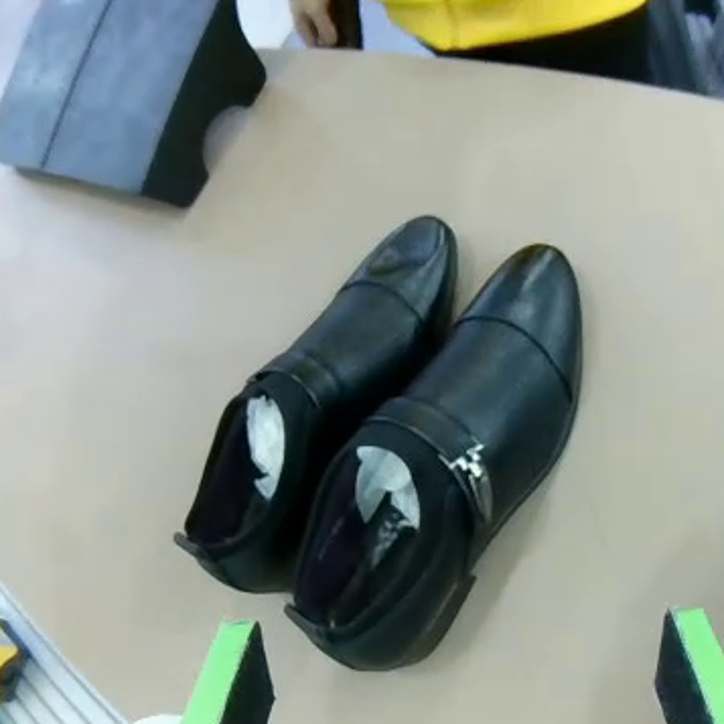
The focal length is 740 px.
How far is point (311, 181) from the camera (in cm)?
58.7
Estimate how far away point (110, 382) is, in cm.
61.1
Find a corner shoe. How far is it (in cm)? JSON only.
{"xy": [437, 469], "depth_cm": 36.2}
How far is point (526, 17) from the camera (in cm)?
62.0
